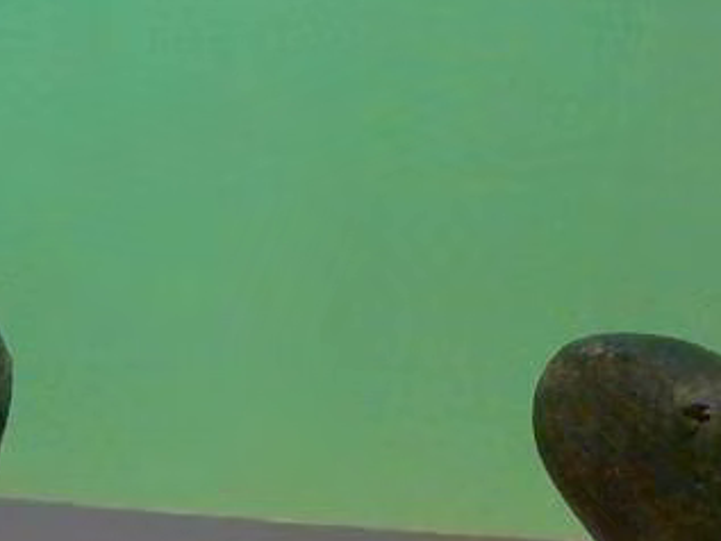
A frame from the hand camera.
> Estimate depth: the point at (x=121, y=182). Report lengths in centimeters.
32.6 centimeters.
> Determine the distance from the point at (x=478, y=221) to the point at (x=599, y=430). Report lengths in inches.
Estimated: 9.5 inches.
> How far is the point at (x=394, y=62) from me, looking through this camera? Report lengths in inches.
Around 12.2 inches.
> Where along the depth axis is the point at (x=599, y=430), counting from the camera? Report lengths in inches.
It's 3.7 inches away.
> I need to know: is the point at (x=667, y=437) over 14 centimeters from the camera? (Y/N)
N
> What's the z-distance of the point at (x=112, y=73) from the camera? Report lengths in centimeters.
Close to 31.0 centimeters.
